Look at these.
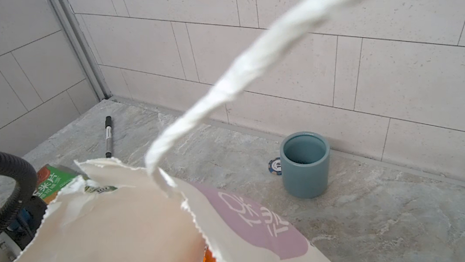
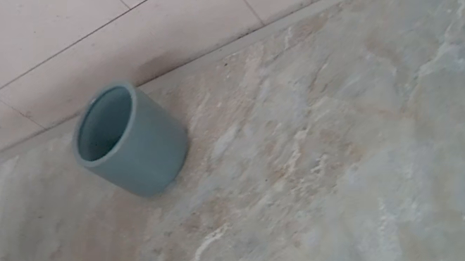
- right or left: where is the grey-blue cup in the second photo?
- left
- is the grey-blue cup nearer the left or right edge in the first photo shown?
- right
